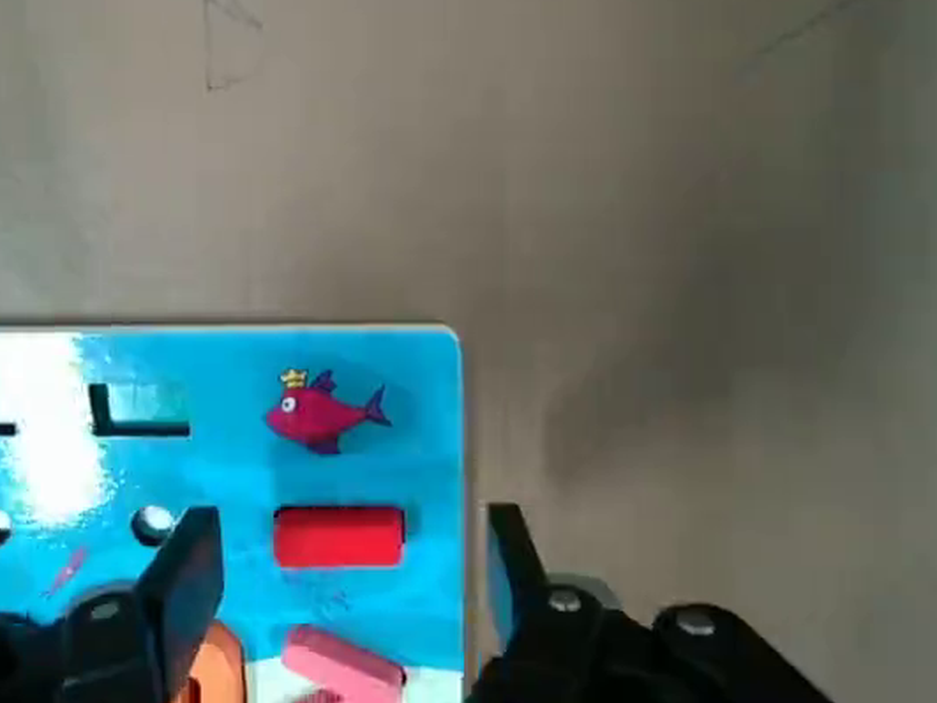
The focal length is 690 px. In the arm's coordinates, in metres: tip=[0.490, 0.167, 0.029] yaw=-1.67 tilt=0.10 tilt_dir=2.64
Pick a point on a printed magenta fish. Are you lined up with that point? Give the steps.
Printed magenta fish: pixel (327, 407)
Where the gripper would land: (365, 484)
Error right in the picture ≈ -0.009 m
Error up in the picture ≈ 0.021 m
Picture right, in the arm's axes = (cos(yaw), sin(yaw)) = (cos(-1.67), sin(-1.67)) = (-0.099, -0.995)
Picture up, in the arm's axes = (-sin(yaw), cos(yaw)) = (0.995, -0.099)
Move = error right × picture right + error up × picture up = -0.009 × (-0.099, -0.995) + 0.021 × (0.995, -0.099) = (0.022, 0.007) m
New position = tip + move = (0.490, 0.167) + (0.022, 0.007) = (0.512, 0.174) m
Length of the move = √(0.022² + 0.007²) = 0.023 m
Lined up (within 0.02 m)? 0.023 ≥ 0.02, so no
